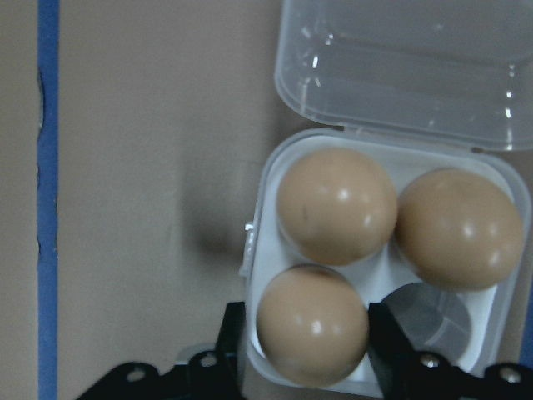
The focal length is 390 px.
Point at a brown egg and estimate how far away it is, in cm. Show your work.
Position in the image: (311, 312)
Edges: (285, 272), (339, 380)
Size in the image = sqrt((339 - 285)**2 + (380 - 272)**2) = 121 px
Real size ~ 4.1 cm
Depth = focal length * real size / size in the image = 390 * 4.1 / 121 = 13.2 cm
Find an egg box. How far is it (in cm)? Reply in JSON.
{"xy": [420, 81], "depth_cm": 17.5}
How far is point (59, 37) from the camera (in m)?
0.177
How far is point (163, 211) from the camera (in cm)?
18.7
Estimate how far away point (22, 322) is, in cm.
19.5
